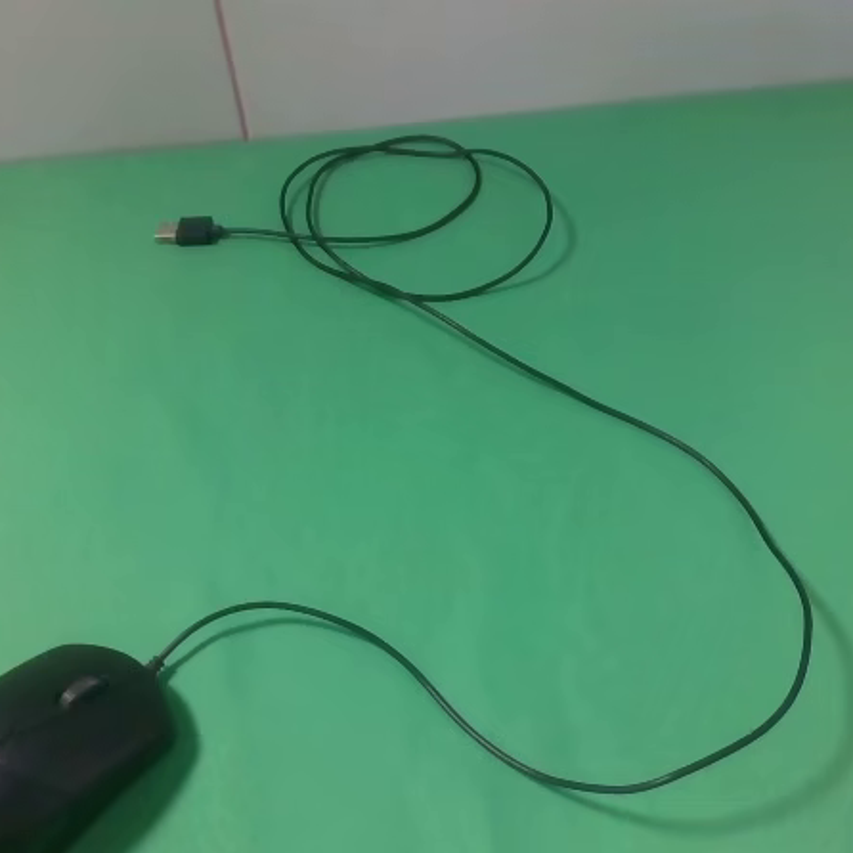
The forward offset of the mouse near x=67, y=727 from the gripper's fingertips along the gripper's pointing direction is 22.4 centimeters.
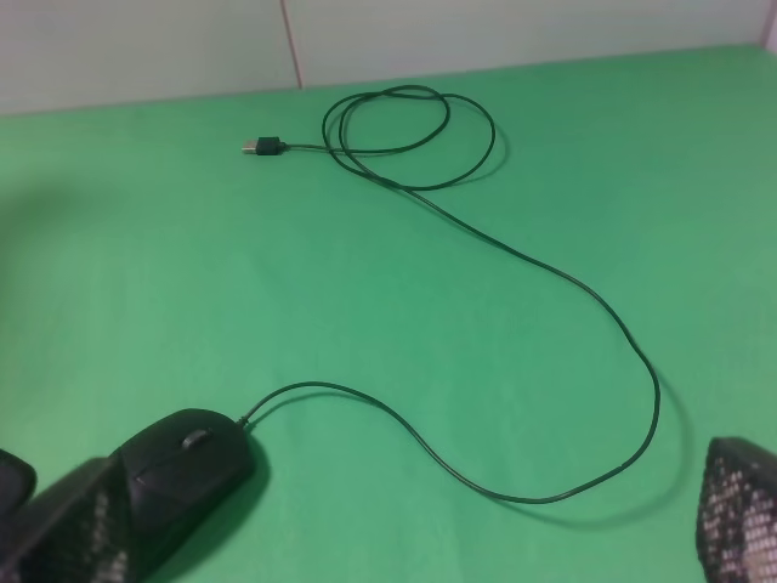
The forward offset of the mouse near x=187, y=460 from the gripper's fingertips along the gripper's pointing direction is 22.4 centimeters.
